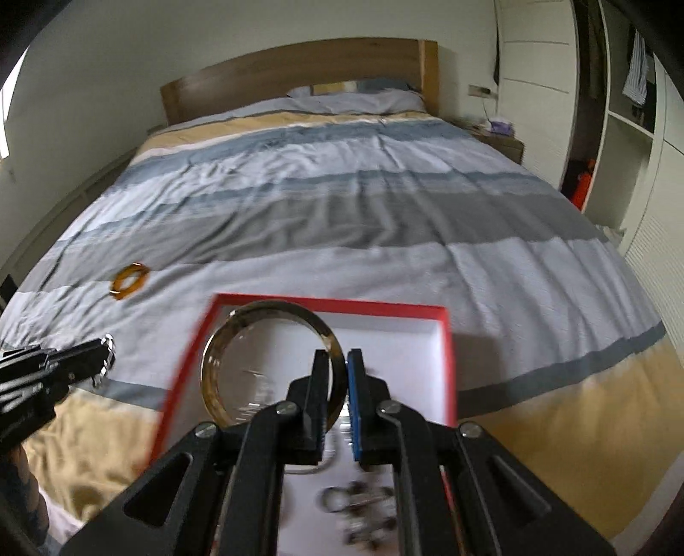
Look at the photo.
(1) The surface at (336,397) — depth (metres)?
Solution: 0.109 meters.
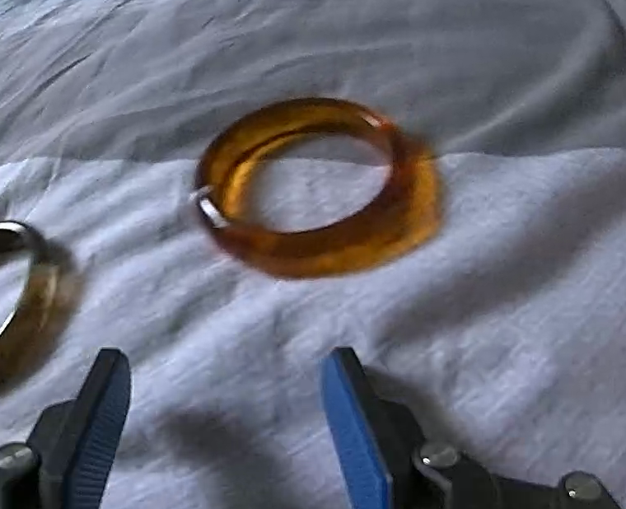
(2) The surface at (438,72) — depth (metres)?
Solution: 0.200 meters.
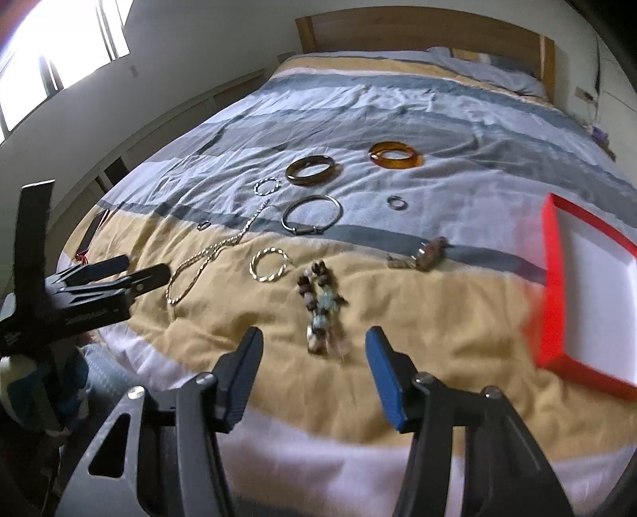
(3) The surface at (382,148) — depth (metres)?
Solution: 0.345 meters.
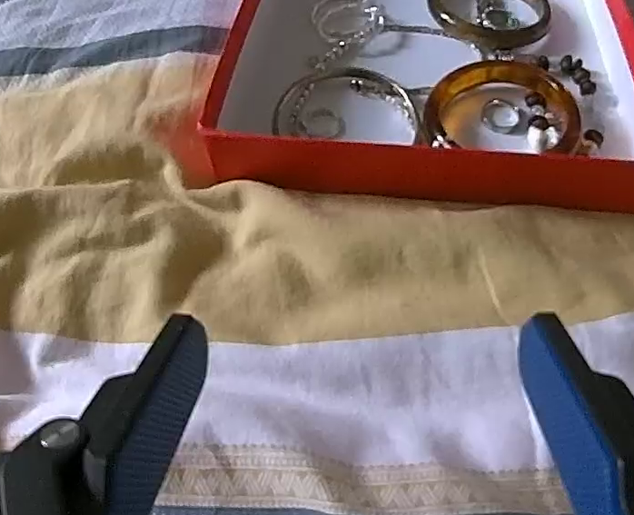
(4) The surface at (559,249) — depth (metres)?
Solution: 0.211 meters.
